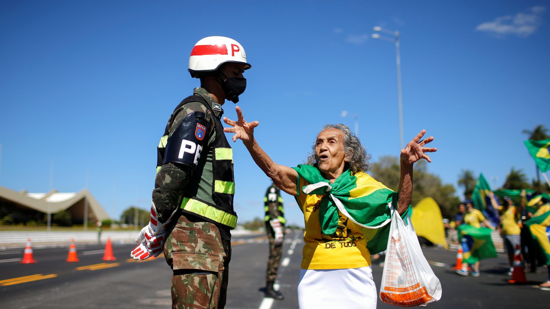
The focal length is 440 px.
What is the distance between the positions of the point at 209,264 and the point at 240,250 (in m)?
22.1

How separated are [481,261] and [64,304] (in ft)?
57.3

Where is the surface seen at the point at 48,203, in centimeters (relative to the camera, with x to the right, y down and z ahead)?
(-3110, 673, 5973)

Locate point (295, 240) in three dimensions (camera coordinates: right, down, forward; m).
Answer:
(1.94, 8.14, 41.35)

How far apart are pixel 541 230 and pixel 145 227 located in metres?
10.8

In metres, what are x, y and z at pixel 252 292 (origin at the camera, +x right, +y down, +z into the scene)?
(-0.45, 2.74, 8.70)

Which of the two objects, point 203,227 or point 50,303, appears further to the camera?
point 50,303

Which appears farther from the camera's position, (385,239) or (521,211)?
(521,211)

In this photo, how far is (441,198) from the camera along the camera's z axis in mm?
50554

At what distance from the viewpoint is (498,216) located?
1420 centimetres

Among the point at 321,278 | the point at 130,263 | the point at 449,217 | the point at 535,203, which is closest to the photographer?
the point at 321,278

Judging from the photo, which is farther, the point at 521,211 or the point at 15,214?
the point at 15,214

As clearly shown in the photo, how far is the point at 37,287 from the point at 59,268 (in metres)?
3.96

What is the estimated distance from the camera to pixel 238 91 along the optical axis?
329cm

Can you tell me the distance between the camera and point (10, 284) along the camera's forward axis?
8.77 metres

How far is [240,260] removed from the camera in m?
17.0

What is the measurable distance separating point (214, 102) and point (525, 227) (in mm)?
11664

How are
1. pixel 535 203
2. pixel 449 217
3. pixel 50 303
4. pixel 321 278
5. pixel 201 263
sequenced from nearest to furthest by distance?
pixel 201 263, pixel 321 278, pixel 50 303, pixel 535 203, pixel 449 217

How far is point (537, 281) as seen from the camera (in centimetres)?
1127

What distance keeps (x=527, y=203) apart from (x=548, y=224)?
0.90 m

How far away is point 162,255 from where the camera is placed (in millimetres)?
19993

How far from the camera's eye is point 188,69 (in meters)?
3.29

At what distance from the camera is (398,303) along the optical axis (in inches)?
134
